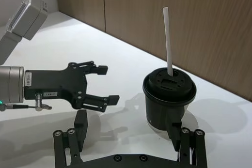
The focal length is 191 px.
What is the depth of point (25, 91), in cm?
29.3
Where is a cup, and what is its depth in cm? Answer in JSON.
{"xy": [168, 105], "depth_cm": 31.2}
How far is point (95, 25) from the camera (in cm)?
76.3
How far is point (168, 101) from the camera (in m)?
0.312
